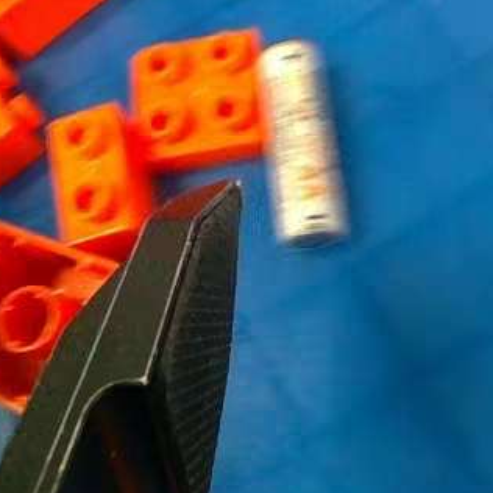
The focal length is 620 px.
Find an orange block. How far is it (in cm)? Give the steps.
Position in the image: (195, 95)
Edge pixels: (133, 105), (258, 96)
Span in the image = sqrt((258 - 133)^2 + (105 - 96)^2) = 125 px
Actual span ≈ 3.2 cm
Depth = focal length * actual span / span in the image = 620 * 3.2 / 125 = 15.9 cm
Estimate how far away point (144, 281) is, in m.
0.070
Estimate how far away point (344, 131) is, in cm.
15.0
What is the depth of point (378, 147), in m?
0.147
